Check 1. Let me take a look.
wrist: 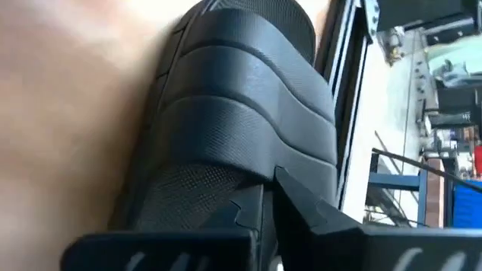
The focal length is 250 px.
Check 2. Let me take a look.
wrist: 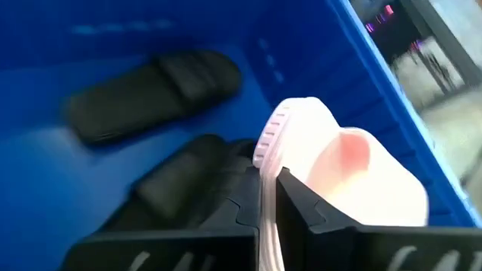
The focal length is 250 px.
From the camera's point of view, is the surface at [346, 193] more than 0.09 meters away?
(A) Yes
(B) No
A
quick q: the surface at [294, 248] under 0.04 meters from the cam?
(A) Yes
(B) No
B
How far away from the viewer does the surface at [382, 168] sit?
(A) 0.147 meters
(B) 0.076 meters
A
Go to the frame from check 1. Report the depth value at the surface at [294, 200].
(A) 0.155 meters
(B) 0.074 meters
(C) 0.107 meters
B
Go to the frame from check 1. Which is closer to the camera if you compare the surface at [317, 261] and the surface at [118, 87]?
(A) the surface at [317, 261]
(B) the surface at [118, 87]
A
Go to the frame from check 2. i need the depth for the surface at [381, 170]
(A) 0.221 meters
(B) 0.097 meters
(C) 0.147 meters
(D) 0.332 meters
C
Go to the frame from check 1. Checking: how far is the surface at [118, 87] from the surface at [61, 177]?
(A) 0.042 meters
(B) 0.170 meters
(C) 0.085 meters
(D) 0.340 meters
A
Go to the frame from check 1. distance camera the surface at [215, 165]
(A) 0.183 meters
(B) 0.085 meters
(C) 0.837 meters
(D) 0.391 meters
B
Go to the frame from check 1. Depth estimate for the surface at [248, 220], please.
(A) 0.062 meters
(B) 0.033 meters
A
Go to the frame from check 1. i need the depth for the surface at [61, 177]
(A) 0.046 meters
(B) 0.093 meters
B
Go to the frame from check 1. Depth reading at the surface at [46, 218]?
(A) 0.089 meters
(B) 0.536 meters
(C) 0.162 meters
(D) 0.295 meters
A
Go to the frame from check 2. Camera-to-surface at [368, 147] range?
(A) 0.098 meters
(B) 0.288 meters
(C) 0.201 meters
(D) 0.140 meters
D
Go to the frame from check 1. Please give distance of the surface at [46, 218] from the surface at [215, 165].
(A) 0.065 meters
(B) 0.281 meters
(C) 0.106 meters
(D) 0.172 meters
A
